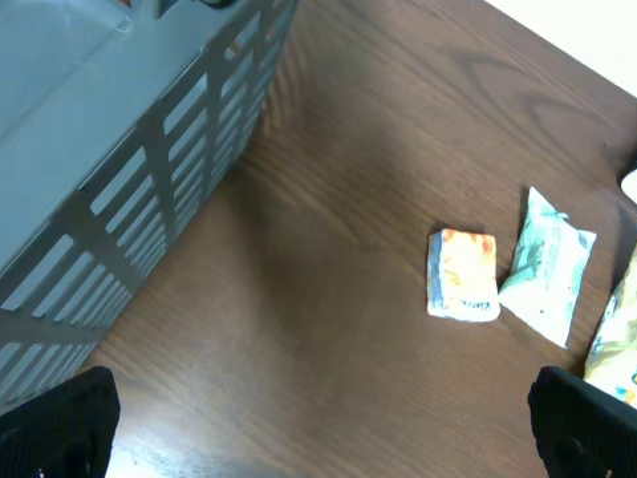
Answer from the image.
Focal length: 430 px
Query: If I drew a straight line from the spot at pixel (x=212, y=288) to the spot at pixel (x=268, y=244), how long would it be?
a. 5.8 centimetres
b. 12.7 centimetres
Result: a
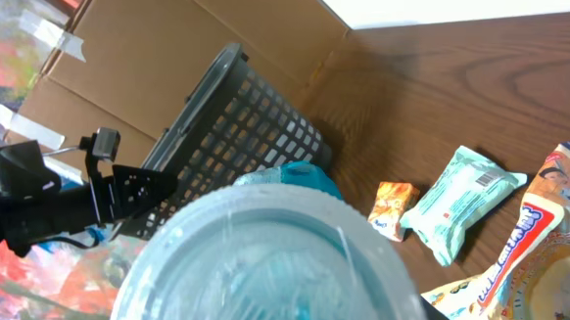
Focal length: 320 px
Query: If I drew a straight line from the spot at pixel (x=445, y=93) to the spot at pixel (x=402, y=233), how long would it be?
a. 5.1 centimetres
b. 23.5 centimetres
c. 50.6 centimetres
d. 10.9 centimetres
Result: b
